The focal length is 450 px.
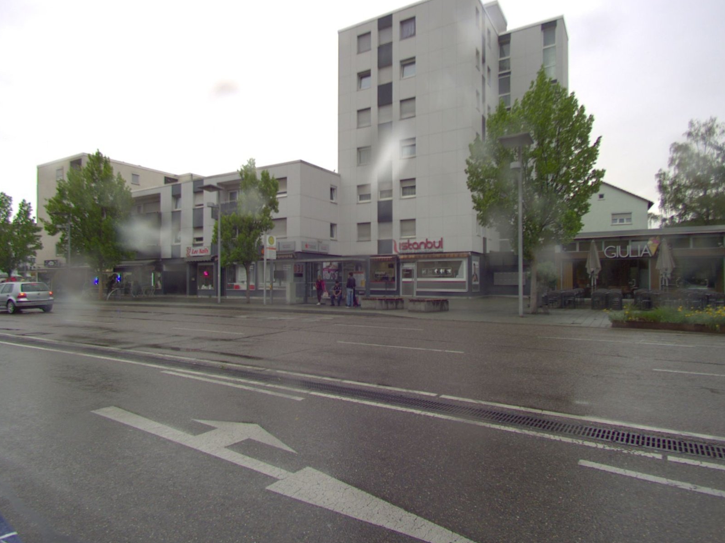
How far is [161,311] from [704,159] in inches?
2537

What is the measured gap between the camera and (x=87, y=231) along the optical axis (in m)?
33.4

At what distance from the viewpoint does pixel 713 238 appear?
26740 mm

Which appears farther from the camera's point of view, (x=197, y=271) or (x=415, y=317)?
(x=197, y=271)

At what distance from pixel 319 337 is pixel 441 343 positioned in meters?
3.05

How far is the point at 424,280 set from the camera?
31.2 metres

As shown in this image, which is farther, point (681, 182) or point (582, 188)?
point (681, 182)

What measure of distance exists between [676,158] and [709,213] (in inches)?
301

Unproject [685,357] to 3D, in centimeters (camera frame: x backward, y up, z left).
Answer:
(-830, -146, -557)

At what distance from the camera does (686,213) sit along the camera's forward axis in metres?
59.3

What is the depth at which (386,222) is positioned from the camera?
32742 millimetres

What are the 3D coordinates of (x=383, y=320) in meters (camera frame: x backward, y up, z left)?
(-16.04, -1.66, -0.72)

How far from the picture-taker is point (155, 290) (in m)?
37.4

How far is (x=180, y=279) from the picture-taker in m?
38.6

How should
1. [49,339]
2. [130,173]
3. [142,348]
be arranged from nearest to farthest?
1. [142,348]
2. [49,339]
3. [130,173]

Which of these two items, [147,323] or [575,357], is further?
[147,323]

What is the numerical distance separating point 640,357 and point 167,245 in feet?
117

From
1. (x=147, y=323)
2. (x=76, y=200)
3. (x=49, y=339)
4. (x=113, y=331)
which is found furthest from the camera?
(x=76, y=200)

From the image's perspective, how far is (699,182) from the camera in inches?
2276

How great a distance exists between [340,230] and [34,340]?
24865 mm

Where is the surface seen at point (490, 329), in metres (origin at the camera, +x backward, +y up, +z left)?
(-12.93, -1.56, -3.52)

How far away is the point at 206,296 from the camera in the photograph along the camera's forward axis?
3452 cm

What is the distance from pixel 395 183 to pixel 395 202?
1284 mm
